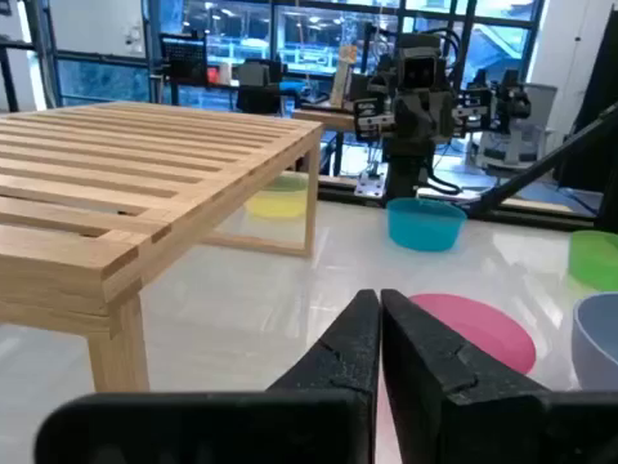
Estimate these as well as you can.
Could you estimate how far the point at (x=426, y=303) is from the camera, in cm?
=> 41.8 cm.
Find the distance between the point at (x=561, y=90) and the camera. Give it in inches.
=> Close to 98.9 in.
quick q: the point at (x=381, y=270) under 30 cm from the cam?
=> No.
